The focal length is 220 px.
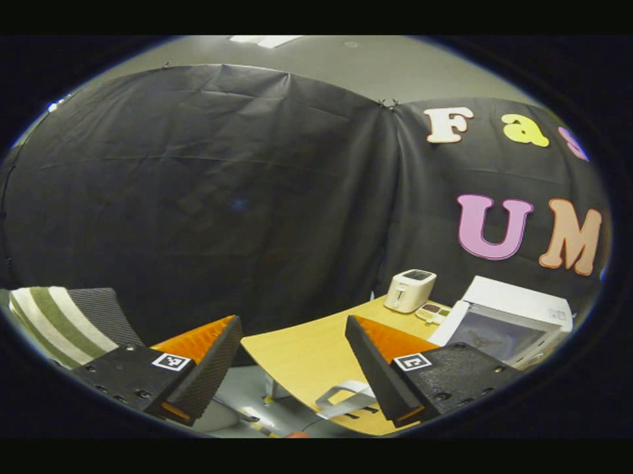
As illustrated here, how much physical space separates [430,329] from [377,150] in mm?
861

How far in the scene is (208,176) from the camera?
0.55 m

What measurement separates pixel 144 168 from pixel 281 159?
1.480 ft

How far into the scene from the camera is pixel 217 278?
624 millimetres

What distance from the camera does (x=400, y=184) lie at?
2.980ft

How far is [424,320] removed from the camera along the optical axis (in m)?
0.60

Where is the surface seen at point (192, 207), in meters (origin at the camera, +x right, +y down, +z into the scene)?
(-0.367, -0.102, 0.541)

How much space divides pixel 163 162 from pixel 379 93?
3.764 ft

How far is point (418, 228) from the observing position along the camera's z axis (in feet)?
2.79

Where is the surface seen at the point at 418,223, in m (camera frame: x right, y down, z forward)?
(0.450, -0.068, 0.848)

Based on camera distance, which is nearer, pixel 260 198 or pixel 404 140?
pixel 260 198

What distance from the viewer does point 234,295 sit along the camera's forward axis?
0.66 metres

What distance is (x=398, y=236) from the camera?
3.002 ft

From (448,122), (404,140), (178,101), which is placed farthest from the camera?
(404,140)

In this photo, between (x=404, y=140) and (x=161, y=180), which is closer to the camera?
(x=161, y=180)

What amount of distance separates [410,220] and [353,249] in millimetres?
299

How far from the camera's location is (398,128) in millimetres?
871

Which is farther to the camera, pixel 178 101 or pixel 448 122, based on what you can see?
pixel 448 122

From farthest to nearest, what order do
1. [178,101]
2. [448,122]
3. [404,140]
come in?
[404,140] → [448,122] → [178,101]

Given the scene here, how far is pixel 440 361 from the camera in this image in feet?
0.22

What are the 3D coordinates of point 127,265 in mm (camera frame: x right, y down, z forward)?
(-587, 100, 454)

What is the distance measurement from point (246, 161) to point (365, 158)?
0.48 meters

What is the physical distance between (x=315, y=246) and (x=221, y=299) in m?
0.41
